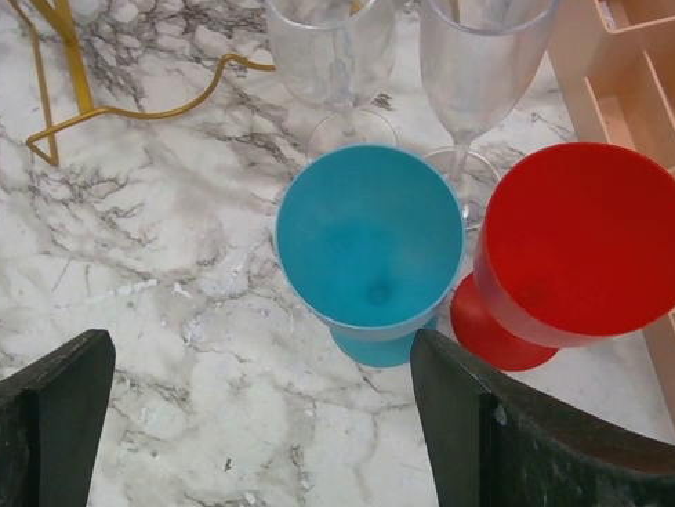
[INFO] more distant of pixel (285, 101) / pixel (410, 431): pixel (285, 101)
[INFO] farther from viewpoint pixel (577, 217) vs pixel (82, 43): pixel (82, 43)
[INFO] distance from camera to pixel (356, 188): 300 mm
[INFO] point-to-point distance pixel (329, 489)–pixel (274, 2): 292 mm
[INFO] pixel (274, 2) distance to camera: 290 mm
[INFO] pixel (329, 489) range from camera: 385 mm
